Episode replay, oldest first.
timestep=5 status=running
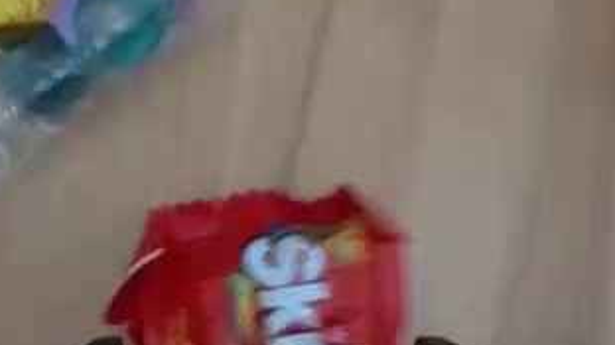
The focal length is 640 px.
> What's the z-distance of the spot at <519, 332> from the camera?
~13.9 centimeters.
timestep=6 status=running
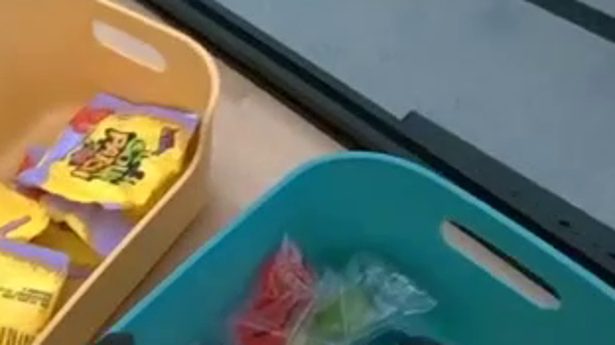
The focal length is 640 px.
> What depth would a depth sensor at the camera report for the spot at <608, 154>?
~139.4 centimeters.
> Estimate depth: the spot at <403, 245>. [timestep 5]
~13.5 centimeters.
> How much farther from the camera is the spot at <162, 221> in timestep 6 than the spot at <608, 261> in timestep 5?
13.0 centimeters.
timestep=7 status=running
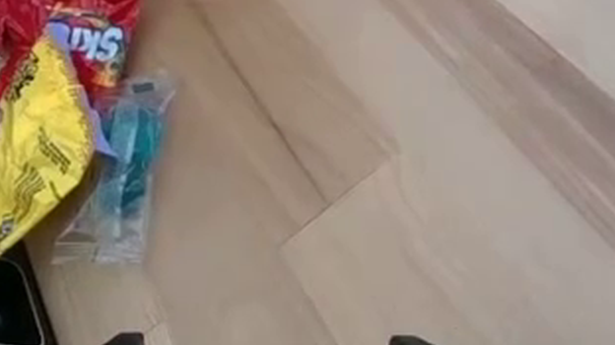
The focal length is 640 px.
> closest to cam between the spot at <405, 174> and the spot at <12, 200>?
The spot at <405, 174>.
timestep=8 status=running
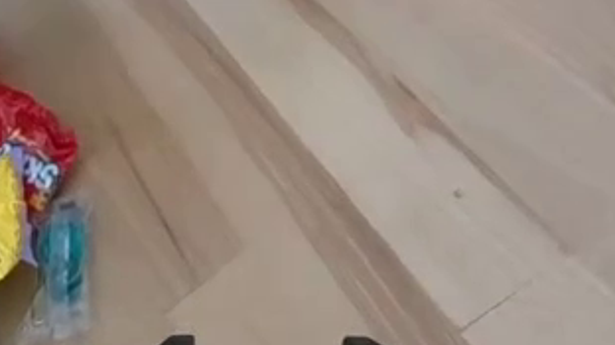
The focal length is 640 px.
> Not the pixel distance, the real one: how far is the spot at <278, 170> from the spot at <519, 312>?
~11.3 centimeters.
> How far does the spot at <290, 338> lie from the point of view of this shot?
~24.9 centimeters.
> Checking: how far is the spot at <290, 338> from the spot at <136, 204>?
~10.5 centimeters.
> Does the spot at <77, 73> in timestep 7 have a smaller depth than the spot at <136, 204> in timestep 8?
Yes.
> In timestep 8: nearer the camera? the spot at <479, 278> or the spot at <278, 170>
The spot at <479, 278>.
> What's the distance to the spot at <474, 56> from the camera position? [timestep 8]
~28.0 centimeters.
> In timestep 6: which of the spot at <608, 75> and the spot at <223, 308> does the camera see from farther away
The spot at <608, 75>.
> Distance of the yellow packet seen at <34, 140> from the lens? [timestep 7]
~22.9 centimeters.
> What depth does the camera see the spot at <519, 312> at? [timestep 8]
~22.9 centimeters.
